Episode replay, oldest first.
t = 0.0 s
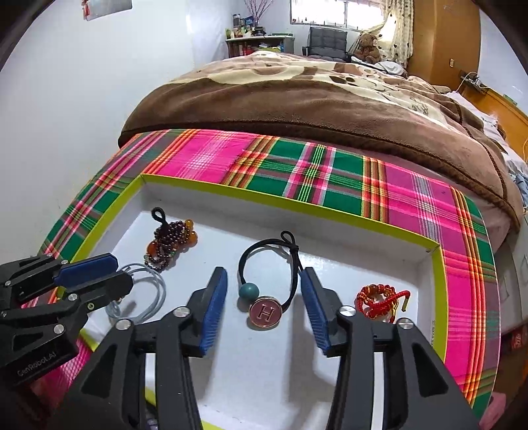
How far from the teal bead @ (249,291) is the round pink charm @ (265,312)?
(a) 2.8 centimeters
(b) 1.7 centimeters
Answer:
(b)
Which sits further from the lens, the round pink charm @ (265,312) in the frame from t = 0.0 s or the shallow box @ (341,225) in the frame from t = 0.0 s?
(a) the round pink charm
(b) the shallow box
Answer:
(b)
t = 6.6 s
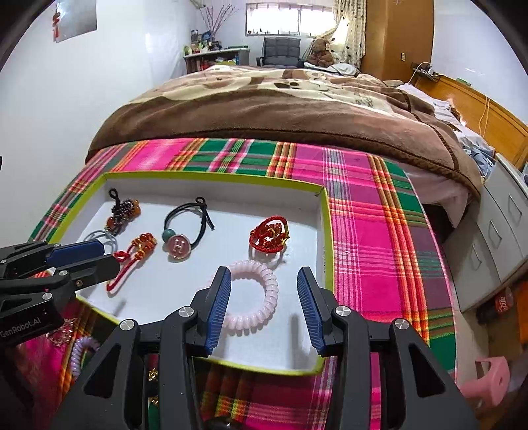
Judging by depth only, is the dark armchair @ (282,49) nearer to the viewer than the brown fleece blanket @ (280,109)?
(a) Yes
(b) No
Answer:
(b)
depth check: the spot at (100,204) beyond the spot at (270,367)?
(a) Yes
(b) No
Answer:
(a)
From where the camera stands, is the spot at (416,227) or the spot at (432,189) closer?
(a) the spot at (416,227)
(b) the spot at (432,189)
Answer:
(a)
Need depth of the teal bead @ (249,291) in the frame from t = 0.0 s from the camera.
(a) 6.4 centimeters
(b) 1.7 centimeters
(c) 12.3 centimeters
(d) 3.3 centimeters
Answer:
(c)
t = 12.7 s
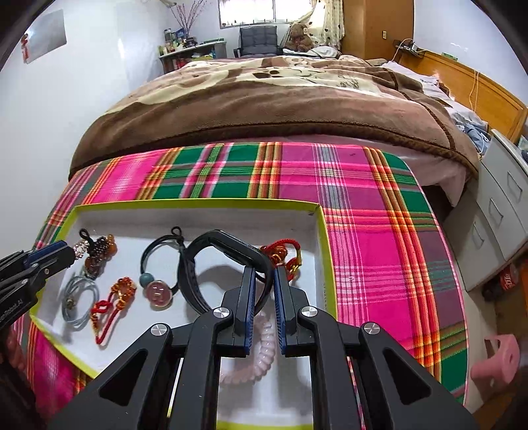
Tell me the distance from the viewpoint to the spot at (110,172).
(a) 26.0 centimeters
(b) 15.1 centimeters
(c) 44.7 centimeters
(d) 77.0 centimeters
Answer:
(a)
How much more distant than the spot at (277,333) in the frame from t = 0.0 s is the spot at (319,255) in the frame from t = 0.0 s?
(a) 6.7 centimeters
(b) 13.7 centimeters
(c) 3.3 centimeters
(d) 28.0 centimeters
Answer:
(c)
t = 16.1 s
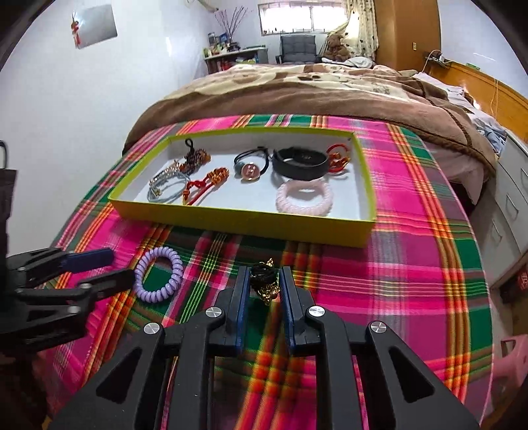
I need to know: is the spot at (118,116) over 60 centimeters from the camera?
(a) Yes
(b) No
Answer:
(a)
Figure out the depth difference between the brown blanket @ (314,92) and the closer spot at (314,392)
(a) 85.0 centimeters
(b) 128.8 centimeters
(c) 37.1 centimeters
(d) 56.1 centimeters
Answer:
(d)
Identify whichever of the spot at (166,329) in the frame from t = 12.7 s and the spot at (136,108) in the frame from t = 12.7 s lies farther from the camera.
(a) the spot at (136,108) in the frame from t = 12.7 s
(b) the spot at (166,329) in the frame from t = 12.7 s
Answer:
(a)
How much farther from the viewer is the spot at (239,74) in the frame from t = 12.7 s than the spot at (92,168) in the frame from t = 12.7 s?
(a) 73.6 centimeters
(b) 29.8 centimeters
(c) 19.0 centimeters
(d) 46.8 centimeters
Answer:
(d)
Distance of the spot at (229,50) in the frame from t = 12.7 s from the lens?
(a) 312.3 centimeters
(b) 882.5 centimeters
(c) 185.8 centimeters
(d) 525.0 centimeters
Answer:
(c)
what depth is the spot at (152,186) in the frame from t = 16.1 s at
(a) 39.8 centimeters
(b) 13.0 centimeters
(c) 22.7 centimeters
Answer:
(c)
